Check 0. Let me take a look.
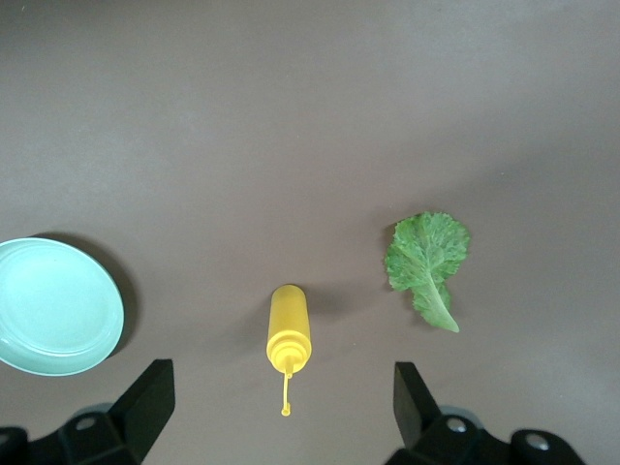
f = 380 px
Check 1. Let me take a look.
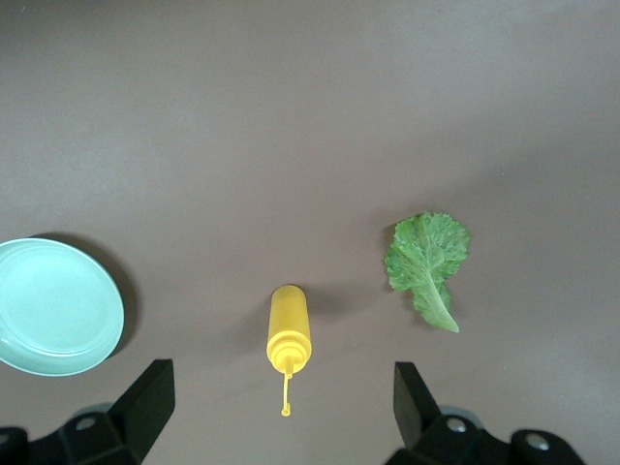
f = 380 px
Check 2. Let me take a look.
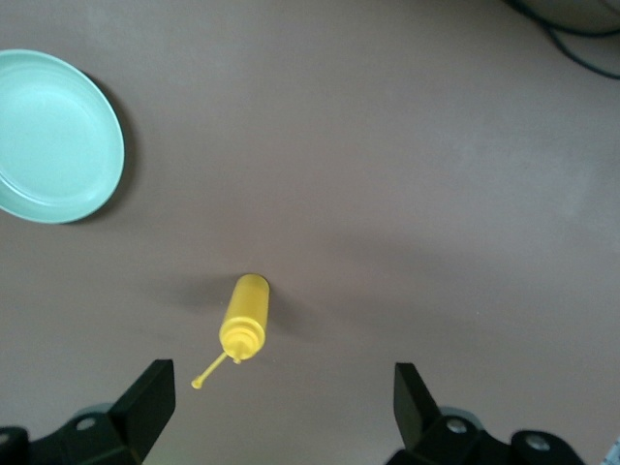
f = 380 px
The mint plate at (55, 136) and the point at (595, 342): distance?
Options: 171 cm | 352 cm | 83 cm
83 cm
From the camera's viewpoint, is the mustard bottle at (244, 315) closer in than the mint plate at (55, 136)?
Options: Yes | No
Yes
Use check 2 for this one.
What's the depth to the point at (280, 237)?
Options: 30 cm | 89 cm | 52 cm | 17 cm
52 cm
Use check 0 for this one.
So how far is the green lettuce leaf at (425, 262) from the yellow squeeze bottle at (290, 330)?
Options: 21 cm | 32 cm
21 cm
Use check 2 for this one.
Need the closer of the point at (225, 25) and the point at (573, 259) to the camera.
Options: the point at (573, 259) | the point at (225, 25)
the point at (225, 25)
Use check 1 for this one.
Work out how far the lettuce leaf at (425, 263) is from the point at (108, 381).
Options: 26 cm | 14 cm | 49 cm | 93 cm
49 cm
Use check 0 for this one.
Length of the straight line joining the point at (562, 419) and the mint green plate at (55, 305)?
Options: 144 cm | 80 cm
80 cm
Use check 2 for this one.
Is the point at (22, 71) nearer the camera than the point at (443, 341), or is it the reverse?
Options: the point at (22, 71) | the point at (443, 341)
the point at (22, 71)
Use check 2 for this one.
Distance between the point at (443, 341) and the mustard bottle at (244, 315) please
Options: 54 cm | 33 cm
33 cm
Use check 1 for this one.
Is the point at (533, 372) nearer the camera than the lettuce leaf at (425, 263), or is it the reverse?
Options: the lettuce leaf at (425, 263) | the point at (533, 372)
the lettuce leaf at (425, 263)
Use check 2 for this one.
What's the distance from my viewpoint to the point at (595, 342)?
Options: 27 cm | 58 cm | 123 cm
58 cm
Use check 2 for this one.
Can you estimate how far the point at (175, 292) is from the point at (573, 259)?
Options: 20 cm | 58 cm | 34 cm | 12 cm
58 cm
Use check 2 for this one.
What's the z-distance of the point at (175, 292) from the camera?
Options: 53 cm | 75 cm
53 cm
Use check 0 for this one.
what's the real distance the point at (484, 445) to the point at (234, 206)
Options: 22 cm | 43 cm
43 cm
